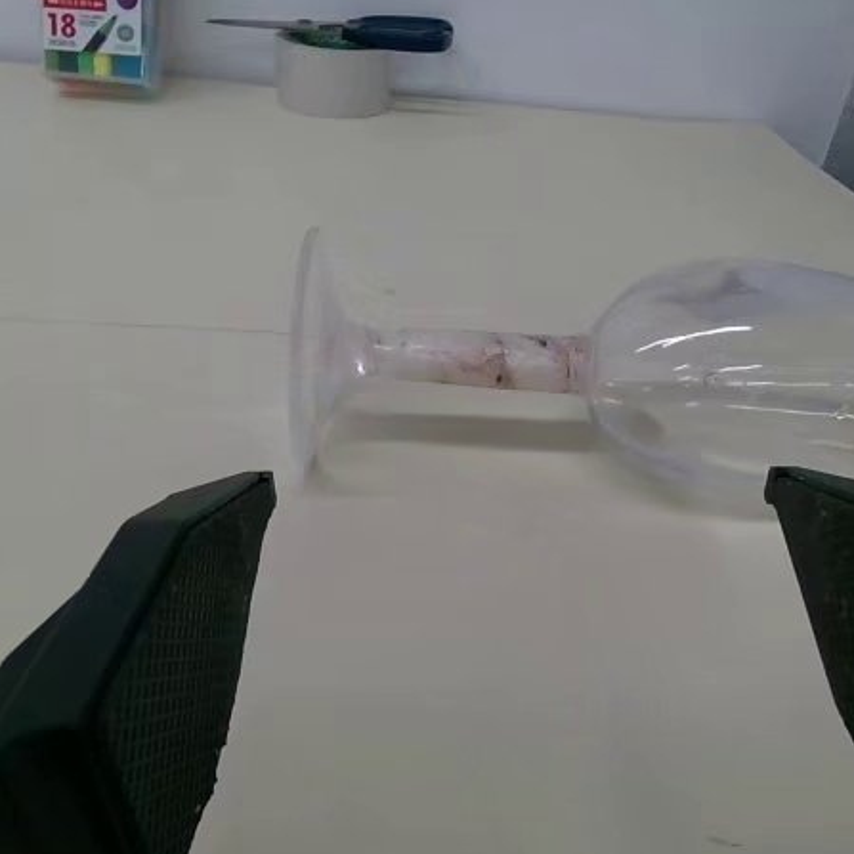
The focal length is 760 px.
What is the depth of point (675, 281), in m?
0.222
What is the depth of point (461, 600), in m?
0.191
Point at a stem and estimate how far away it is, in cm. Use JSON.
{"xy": [425, 356], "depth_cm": 21.5}
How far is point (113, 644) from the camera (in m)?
0.061
